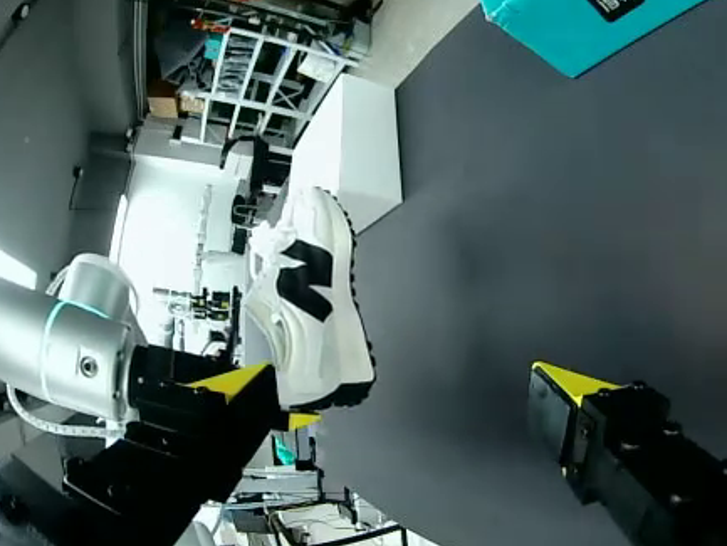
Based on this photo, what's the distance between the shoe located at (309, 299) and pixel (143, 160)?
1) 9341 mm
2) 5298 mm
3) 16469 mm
2)
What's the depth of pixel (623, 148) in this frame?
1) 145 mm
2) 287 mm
2)
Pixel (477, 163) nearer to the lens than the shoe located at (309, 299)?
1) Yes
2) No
2)
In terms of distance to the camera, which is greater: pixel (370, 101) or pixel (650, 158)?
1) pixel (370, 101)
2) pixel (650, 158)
1)
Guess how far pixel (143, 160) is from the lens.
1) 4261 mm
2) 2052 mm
1)
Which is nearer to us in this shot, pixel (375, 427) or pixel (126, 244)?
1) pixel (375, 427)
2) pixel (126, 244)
1)
